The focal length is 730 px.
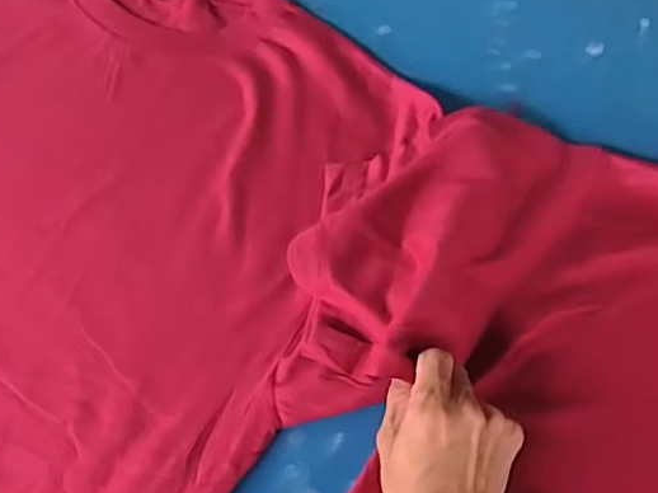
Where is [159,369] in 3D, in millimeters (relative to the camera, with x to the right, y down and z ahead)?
(-115, 86, 499)

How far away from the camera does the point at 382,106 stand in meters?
0.597

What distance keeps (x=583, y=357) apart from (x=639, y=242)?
0.322ft

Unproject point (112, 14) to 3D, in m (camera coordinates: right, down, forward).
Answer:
(-0.182, -0.192, 0.672)

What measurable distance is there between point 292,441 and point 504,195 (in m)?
0.225

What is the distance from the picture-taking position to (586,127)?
0.583 m

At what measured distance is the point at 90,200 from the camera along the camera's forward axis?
1.900 ft

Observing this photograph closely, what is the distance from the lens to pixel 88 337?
0.516m

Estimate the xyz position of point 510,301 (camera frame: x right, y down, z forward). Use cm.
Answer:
(12.4, 3.9, 49.0)

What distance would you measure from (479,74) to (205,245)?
0.262 m

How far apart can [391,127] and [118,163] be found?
0.700 ft

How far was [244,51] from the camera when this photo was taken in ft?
2.085

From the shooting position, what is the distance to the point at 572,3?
644 millimetres

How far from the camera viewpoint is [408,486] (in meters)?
0.402

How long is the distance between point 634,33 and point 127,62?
42.2cm

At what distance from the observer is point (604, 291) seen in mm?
495

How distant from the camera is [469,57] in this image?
2.042 ft
